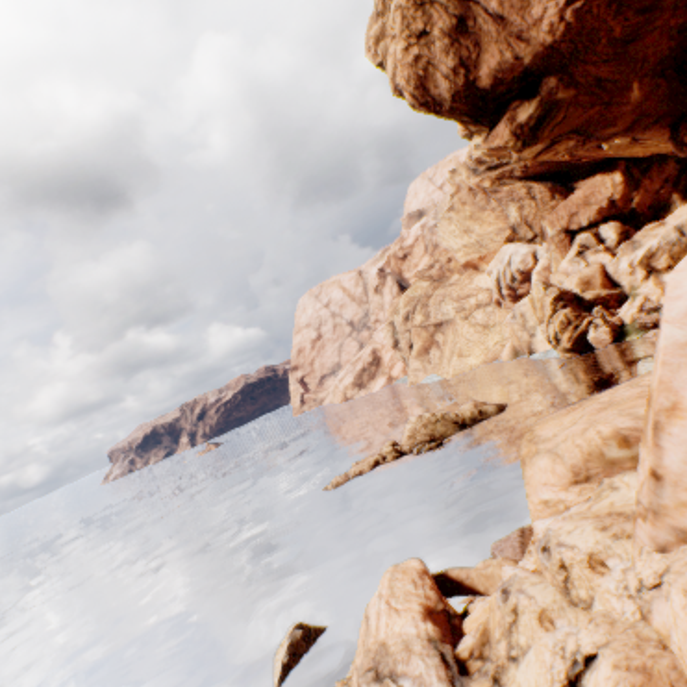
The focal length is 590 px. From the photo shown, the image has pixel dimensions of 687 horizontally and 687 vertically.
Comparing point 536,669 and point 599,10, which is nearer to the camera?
point 536,669

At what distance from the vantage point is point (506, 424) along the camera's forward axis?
47651mm

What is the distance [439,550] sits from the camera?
94.4ft

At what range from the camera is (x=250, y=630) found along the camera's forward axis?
2839 centimetres

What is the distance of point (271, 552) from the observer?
4003 centimetres

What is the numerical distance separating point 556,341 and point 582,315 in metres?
3.46

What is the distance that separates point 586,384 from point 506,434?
940 cm

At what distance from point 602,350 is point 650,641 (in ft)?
185

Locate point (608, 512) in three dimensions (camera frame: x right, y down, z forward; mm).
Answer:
(4224, 2794, 9880)

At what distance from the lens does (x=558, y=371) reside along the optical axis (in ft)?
196

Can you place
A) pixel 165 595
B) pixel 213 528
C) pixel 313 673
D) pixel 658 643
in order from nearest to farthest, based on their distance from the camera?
pixel 658 643 < pixel 313 673 < pixel 165 595 < pixel 213 528

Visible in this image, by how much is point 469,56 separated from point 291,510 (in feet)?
116

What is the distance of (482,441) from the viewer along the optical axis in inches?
1801

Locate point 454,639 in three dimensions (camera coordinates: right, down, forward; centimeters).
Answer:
(215, 591, 1153)

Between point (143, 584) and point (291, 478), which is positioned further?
point (291, 478)

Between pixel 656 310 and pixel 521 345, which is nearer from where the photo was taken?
pixel 656 310

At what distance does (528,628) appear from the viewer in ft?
31.6

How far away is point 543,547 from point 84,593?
5382 cm

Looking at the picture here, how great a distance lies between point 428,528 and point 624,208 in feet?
173

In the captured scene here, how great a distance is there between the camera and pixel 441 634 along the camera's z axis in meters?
11.4

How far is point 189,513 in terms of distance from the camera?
6971 centimetres

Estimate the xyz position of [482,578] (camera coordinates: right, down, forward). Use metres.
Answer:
(3.06, 5.36, 13.28)

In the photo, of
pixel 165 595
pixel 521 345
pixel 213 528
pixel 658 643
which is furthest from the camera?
pixel 521 345
